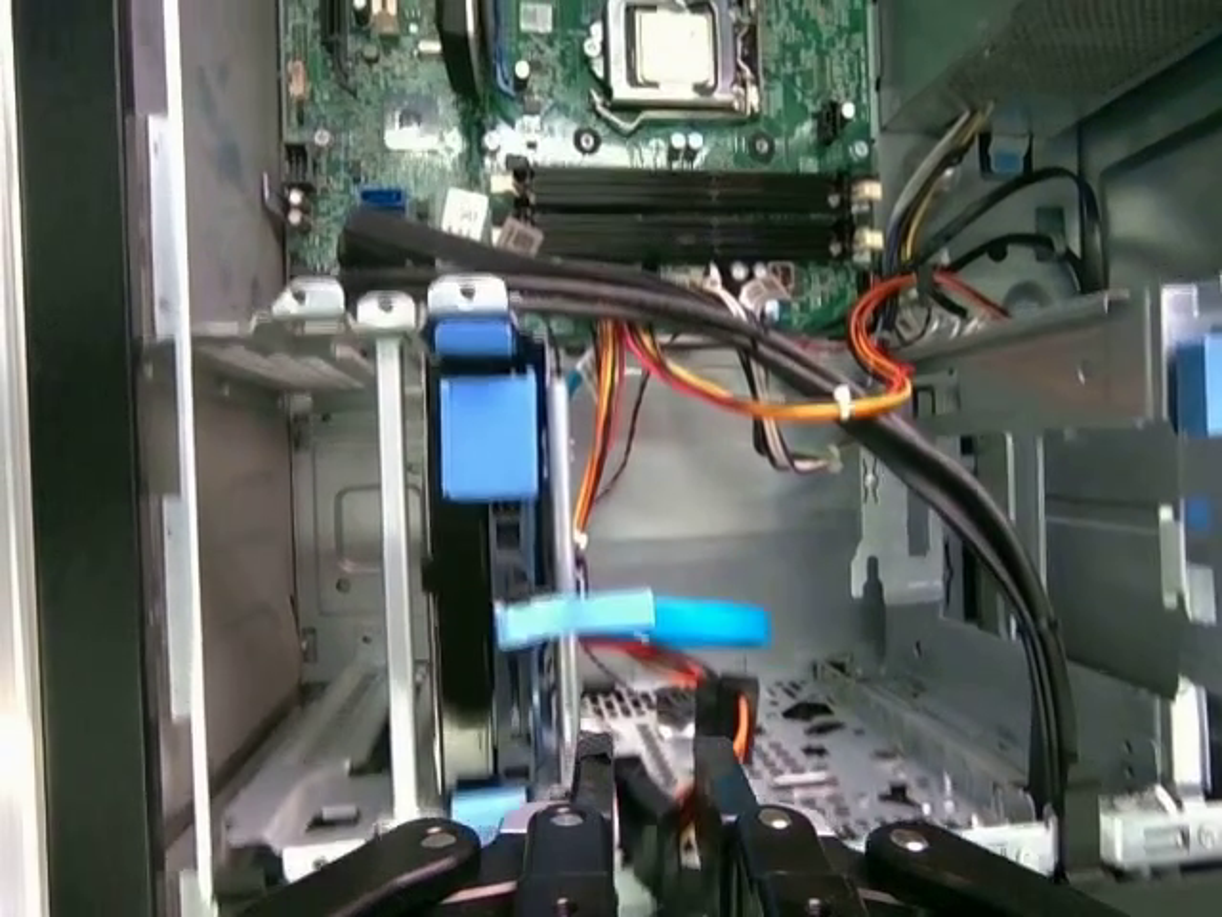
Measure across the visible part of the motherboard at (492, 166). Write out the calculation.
Real size ≈ 24.5 cm
Opposite edges: (285, 166), (871, 166)
Apparent size = 871 − 285 = 586 px
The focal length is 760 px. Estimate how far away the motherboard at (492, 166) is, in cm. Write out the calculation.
Distance = focal length × real size / apparent size = 760 × 24.5 / 586 = 31.8 cm
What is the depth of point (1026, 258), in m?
0.350
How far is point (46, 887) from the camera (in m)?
0.142
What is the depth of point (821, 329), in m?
0.329
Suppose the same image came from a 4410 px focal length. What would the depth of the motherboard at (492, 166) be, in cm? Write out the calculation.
Distance = focal length × real size / apparent size = 4410 × 24.5 / 586 = 184.4 cm
